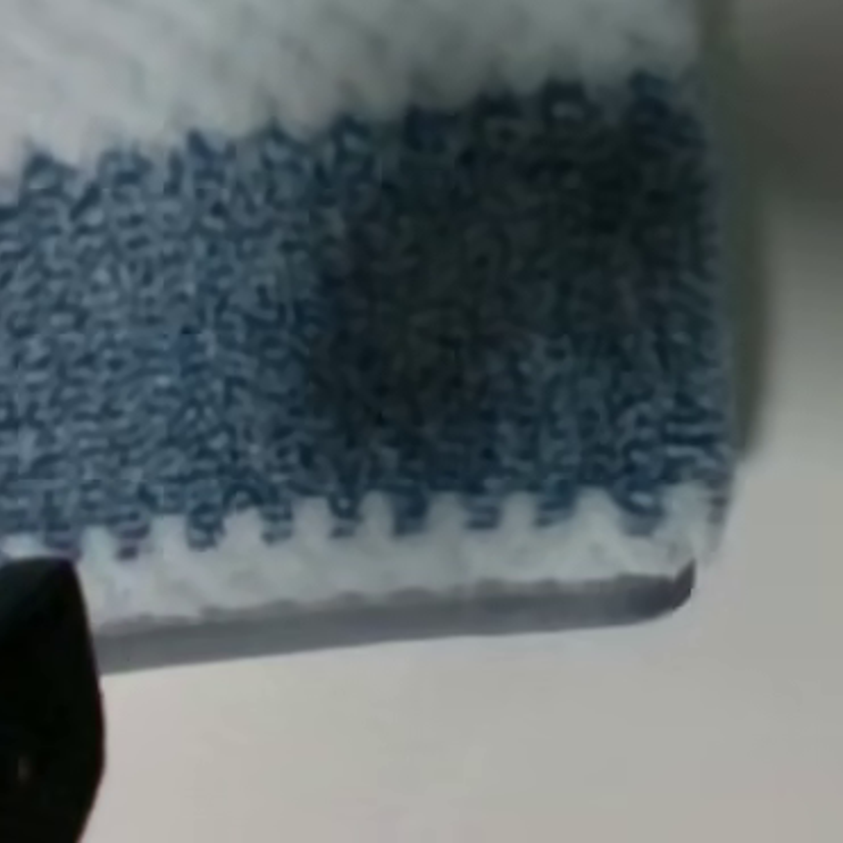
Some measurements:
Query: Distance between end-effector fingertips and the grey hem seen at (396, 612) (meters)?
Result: ~0.043 m.
